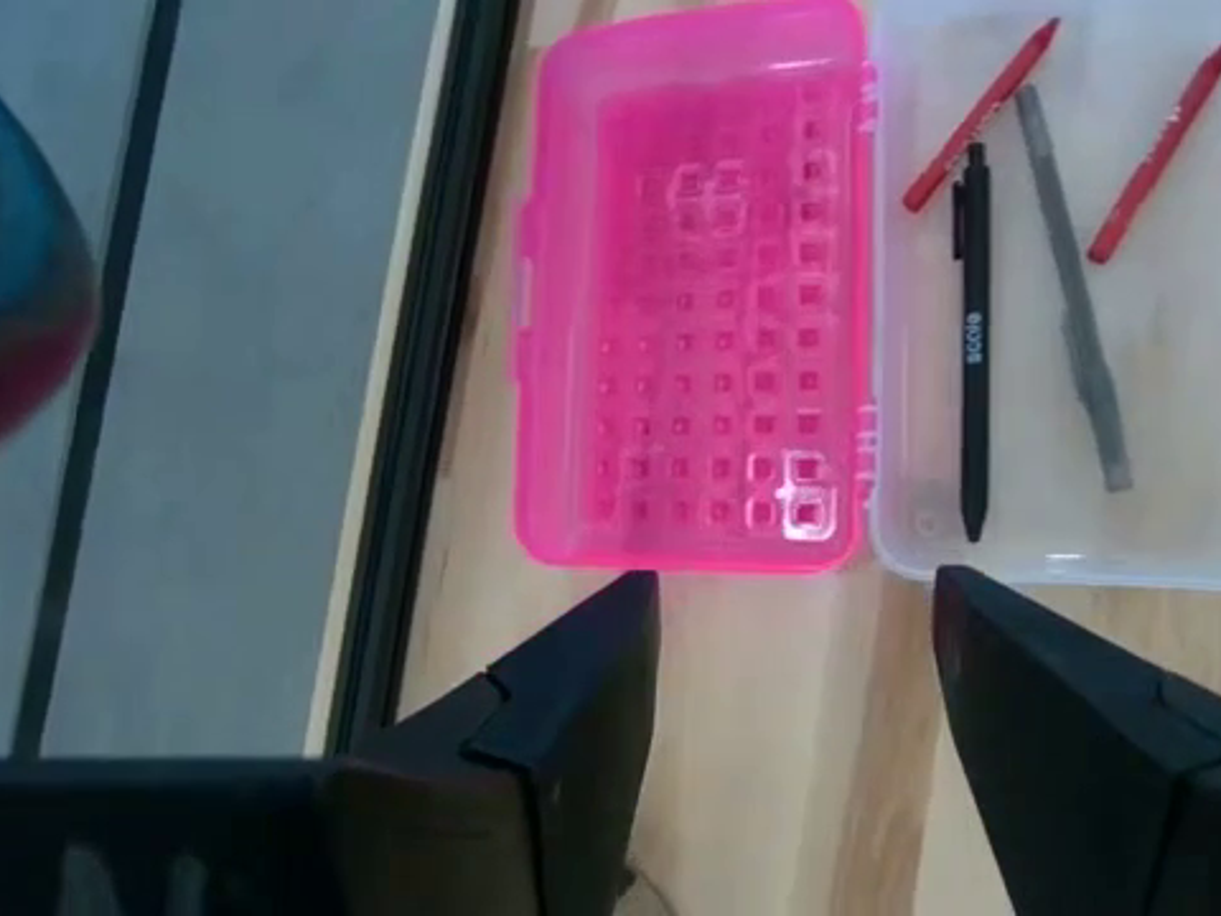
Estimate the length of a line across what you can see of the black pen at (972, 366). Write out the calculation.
Actual size ~ 14.7 cm
Endpoints: (972, 143), (972, 540)
Size in pixels = 540 - 143 = 397 px
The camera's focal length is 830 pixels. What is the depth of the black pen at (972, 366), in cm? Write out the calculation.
Depth = focal length * actual size / size in pixels = 830 * 14.7 / 397 = 30.7 cm
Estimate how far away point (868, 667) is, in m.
0.306
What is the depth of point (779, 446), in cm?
31.9
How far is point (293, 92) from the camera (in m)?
1.413
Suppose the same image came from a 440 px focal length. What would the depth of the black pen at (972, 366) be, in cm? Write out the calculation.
Depth = focal length * actual size / size in pixels = 440 * 14.7 / 397 = 16.3 cm
